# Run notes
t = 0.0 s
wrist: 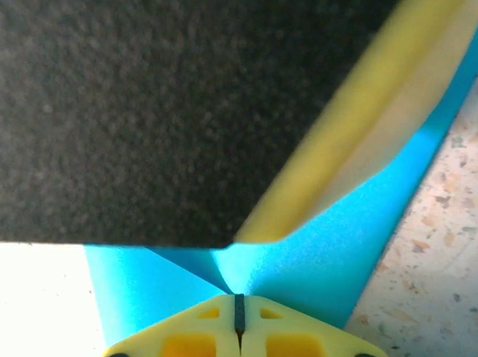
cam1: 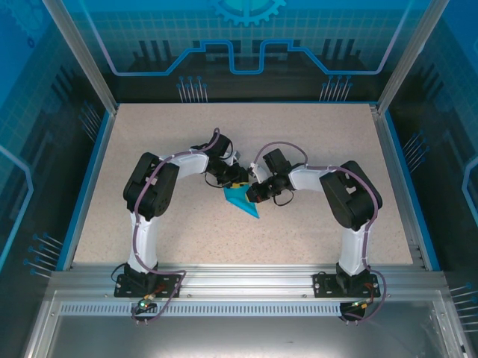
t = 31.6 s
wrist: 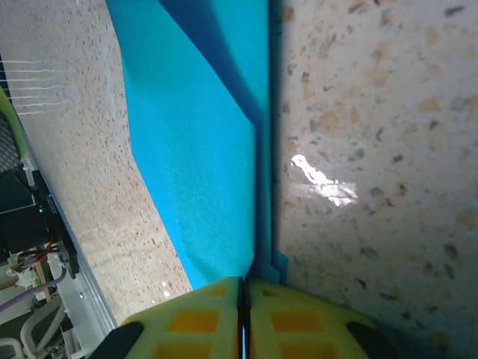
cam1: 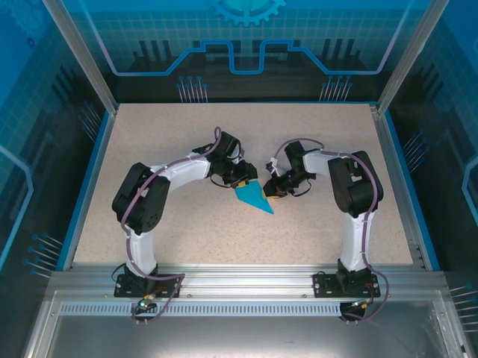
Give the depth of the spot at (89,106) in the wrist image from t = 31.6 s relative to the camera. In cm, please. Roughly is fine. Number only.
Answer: 19
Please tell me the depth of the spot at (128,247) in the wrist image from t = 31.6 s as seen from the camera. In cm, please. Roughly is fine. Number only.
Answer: 20
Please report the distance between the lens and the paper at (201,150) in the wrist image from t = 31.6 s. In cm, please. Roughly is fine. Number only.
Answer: 8
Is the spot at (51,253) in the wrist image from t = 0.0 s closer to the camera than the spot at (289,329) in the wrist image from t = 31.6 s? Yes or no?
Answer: no
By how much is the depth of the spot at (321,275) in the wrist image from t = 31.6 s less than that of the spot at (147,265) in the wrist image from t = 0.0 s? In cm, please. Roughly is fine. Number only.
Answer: 4
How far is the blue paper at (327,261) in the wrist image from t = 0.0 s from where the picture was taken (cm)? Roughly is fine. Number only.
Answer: 8
